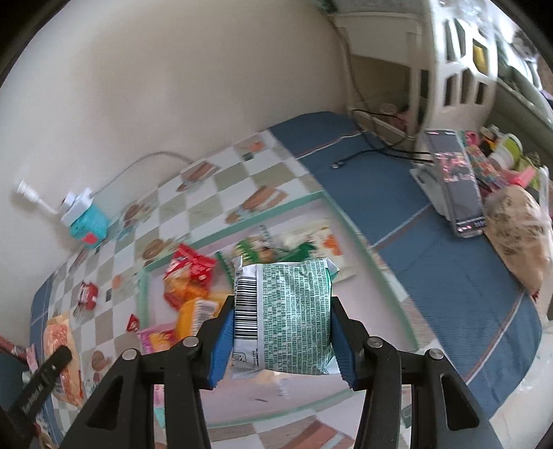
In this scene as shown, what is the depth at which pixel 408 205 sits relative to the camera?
275mm

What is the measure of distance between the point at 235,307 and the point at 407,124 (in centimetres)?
51.1

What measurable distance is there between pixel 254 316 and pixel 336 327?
0.040 metres

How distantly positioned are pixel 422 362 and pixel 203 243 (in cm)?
27.9

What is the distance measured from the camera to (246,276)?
0.108m

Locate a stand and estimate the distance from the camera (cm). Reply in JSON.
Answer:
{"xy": [433, 188], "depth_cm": 27.4}

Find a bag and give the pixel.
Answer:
(521, 238)

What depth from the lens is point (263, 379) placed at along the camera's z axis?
18.1cm

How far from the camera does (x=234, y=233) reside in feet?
0.952

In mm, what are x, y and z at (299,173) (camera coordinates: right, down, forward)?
(38, -86, 357)

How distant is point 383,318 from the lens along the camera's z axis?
0.191 m

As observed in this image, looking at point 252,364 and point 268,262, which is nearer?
point 252,364

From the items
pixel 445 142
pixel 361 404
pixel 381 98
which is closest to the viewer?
pixel 361 404

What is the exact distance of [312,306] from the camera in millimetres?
99

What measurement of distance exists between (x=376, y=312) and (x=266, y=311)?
0.517 feet

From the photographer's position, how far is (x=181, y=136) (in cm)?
42.6

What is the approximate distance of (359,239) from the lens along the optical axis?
0.747 ft

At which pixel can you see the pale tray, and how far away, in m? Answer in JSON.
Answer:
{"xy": [381, 277], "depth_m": 0.199}

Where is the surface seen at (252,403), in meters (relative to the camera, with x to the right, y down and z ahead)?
(-0.027, 0.185, 0.166)

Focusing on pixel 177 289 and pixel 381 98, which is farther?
pixel 381 98
